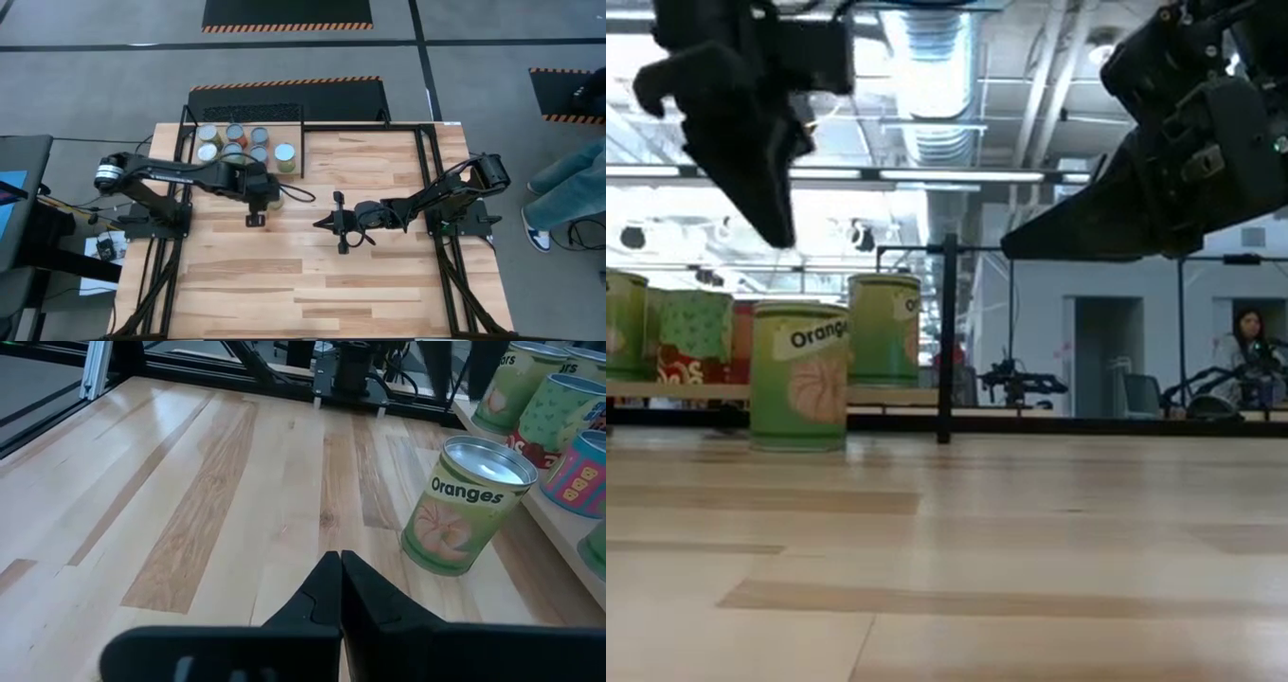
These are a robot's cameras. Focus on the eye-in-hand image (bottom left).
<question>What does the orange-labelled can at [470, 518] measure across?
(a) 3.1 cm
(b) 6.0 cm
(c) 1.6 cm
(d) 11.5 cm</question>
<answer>(b) 6.0 cm</answer>
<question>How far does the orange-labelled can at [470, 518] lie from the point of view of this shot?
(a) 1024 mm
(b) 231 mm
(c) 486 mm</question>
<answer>(b) 231 mm</answer>
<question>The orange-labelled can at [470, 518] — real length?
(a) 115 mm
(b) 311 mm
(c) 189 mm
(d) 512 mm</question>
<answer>(a) 115 mm</answer>
